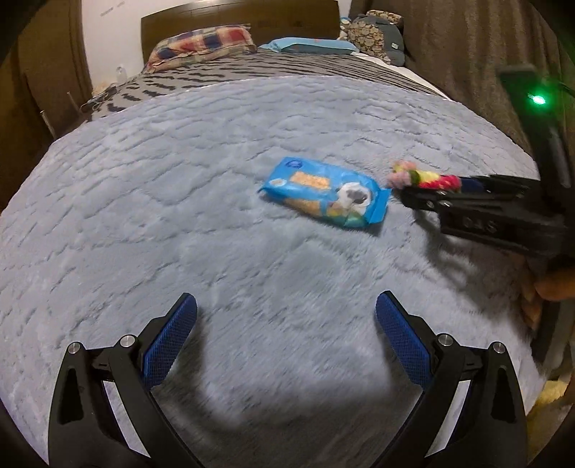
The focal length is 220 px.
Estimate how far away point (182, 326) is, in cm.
9.1
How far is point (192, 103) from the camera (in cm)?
33.9
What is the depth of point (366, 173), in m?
0.20
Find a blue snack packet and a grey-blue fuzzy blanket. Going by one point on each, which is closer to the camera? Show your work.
Blue snack packet: at (329, 197), depth ≈ 15.6 cm
Grey-blue fuzzy blanket: at (179, 179), depth ≈ 19.0 cm
Compare the depths: 15.6 < 19.0
Closer to the camera: blue snack packet
